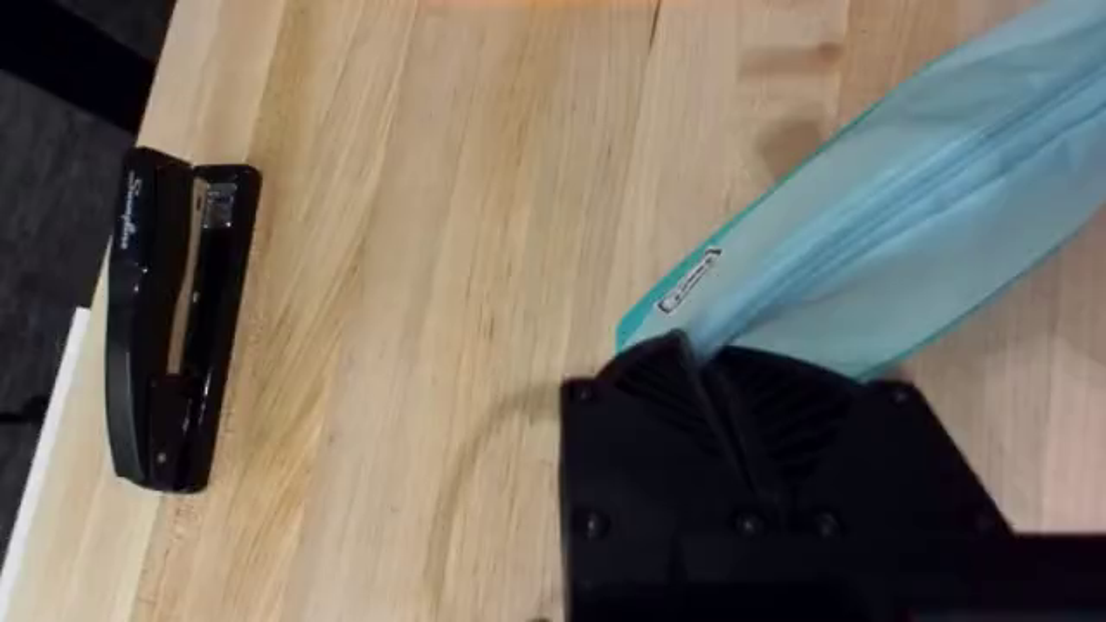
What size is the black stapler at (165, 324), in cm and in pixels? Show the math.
Actual size ≈ 16.5 cm
Opposite edges: (138, 485), (193, 168)
Size in the image = √((193 − 138)² + (485 − 168)²) = 322 px
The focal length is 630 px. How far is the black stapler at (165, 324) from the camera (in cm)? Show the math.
Distance from the camera = focal length × actual size ÷ size in the image = 630 × 16.5 ÷ 322 = 32.3 cm
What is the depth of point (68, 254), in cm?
154.7
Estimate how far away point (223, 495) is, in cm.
33.9
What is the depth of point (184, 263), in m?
0.331
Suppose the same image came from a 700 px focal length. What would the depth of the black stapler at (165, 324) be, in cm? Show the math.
Distance from the camera = focal length × actual size ÷ size in the image = 700 × 16.5 ÷ 322 = 35.9 cm
